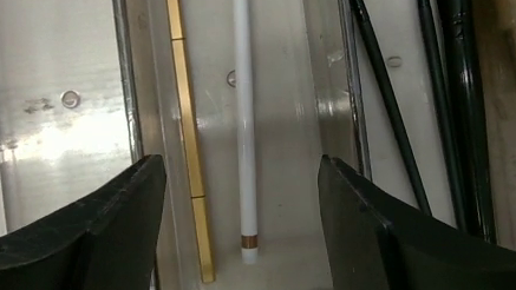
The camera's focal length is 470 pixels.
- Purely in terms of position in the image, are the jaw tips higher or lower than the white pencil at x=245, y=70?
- lower
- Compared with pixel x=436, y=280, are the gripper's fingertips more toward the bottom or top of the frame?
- top
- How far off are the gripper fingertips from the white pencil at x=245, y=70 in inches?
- 3.3 in
